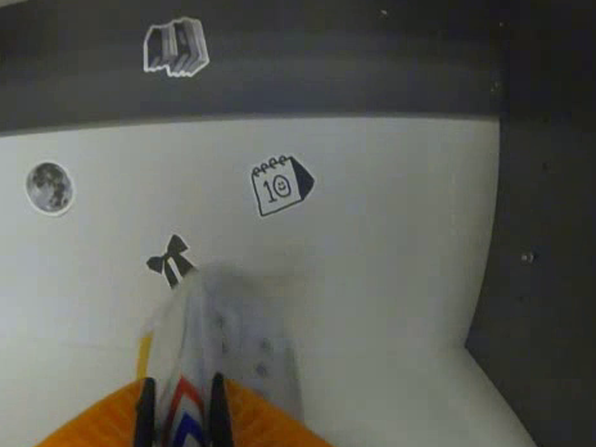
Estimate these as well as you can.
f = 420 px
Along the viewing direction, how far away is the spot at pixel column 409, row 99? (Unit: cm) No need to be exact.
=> 26
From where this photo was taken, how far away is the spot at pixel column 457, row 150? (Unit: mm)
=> 268
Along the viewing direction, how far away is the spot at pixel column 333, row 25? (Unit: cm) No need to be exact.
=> 24
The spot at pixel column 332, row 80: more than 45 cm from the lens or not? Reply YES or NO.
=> NO
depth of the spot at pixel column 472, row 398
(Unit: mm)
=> 250
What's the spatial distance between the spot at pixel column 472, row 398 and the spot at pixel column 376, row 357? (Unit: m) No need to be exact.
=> 0.09
